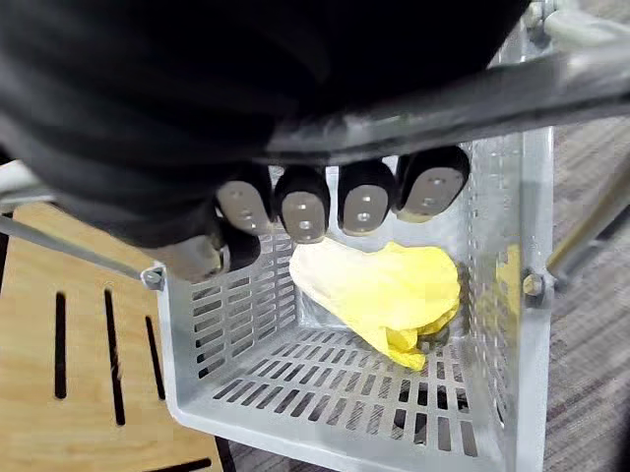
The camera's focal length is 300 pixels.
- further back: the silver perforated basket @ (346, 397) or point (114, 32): the silver perforated basket @ (346, 397)
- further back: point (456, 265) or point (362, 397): point (456, 265)
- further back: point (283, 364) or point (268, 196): point (283, 364)
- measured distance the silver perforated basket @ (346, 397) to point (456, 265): 18 centimetres
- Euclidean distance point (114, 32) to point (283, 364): 32 centimetres
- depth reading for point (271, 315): 36 centimetres
